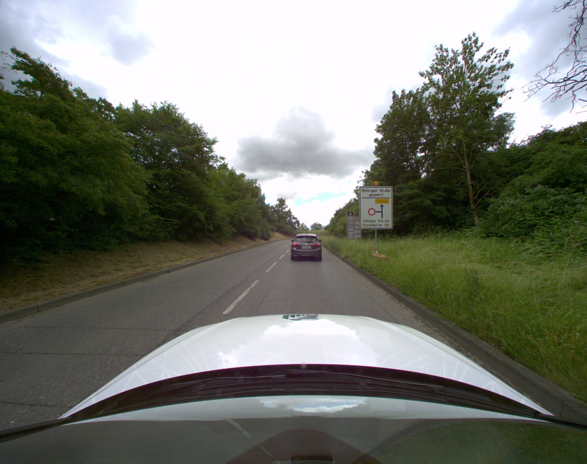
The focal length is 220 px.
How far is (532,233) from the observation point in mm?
8603

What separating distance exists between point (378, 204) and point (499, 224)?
6154mm

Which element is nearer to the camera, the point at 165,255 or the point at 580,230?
the point at 580,230

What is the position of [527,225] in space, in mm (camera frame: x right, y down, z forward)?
(9742, -210, 9319)

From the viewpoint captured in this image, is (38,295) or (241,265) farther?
(241,265)

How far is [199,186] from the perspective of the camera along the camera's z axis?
540 inches

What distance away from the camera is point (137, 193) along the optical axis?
32.2 feet

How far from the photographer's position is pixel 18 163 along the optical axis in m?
4.24

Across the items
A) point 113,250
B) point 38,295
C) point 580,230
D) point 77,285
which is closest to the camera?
point 38,295

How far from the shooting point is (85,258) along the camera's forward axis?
7702mm

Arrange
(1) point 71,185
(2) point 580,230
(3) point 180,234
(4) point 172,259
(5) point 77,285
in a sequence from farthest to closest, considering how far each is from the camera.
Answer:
(3) point 180,234
(4) point 172,259
(2) point 580,230
(5) point 77,285
(1) point 71,185

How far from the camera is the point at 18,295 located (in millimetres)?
5103

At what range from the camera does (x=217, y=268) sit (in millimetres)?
9476

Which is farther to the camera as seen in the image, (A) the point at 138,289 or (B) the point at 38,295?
(A) the point at 138,289

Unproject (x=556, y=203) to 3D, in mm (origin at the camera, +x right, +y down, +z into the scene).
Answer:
(10726, -1117, 9112)

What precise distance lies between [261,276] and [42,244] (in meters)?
6.49

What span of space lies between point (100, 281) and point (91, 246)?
9.85ft

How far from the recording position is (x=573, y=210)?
874 cm

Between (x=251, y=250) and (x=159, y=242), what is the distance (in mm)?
8211

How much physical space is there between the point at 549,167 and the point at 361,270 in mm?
10070

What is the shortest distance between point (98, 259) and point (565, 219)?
1790cm

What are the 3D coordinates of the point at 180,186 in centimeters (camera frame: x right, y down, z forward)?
(-727, -269, 1367)

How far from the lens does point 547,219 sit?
9.08 m
